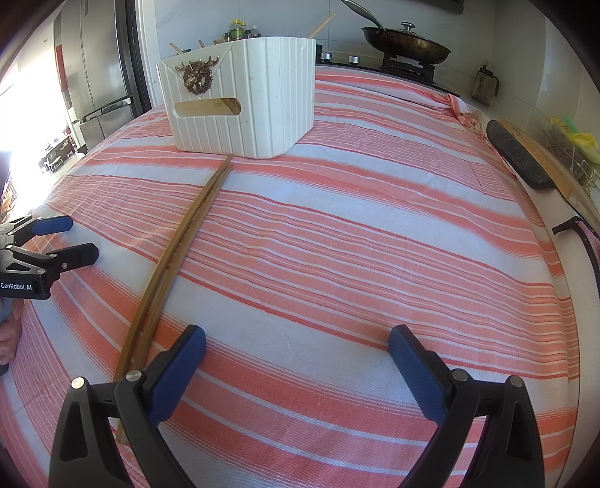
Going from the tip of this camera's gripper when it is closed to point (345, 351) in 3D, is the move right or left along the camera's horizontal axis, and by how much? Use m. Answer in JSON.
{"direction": "right", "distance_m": 0.023}

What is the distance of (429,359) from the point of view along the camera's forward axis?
7.3 centimetres

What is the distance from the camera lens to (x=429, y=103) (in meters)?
0.385

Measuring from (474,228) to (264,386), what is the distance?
0.650 feet

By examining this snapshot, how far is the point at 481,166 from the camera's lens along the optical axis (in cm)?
22.3

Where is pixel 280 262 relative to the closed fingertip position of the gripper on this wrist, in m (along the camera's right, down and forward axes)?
(-0.010, -0.035, 0.009)

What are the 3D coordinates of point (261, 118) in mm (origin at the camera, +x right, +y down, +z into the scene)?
(-31, -126, 179)

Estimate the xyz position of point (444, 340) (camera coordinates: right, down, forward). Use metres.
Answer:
(0.084, 0.046, 0.104)

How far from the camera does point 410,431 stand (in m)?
0.077

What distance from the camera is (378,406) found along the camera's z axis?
0.287 feet

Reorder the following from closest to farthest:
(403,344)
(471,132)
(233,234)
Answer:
(403,344)
(233,234)
(471,132)

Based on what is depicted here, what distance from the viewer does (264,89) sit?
15.6 centimetres

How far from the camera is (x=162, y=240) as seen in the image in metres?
0.149

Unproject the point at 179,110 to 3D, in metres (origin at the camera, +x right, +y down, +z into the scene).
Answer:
(-0.130, -0.167, 0.194)

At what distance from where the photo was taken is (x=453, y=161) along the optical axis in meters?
0.223

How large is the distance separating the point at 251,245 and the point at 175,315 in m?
0.065

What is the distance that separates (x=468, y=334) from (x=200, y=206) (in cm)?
20.8

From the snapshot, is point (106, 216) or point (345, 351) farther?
point (106, 216)

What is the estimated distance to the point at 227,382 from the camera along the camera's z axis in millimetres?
96

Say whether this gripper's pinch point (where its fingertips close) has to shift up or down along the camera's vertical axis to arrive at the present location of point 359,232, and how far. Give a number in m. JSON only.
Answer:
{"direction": "up", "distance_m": 0.055}

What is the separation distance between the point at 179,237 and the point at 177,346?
0.293 ft

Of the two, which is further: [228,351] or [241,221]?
[241,221]

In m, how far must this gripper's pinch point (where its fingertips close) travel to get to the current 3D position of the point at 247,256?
0.051

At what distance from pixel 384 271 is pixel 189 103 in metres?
0.244

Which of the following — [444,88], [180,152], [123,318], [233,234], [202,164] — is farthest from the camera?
[444,88]

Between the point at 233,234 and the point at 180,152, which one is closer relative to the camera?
the point at 233,234
